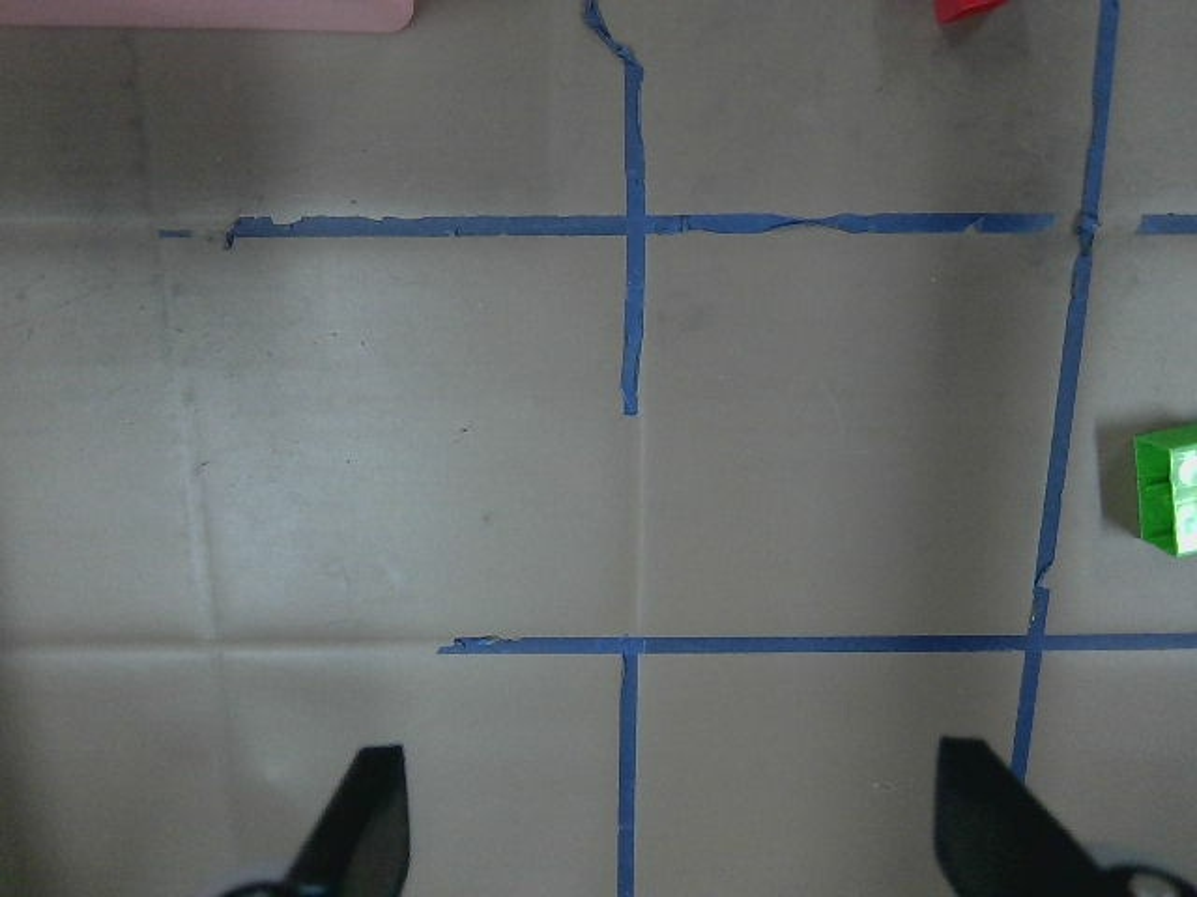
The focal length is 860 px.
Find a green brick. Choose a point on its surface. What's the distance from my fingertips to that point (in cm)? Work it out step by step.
Where the fingertips would meet: pixel (668, 767), depth ≈ 16.0 cm
Green brick: pixel (1168, 490), depth ≈ 46.2 cm
Ahead = object depth - fingertip depth = 46.2 - 16.0 = 30.2 cm
Right of the fingertips ≈ 28.9 cm
Down from the fingertips ≈ -3.4 cm
Distance = √(ahead² + right² + down²) = √(30.2² + 28.9² + (-3.4)²) = 41.9 cm
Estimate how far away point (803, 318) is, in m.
0.47
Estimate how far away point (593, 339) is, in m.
0.47
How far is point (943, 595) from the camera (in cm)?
50.3
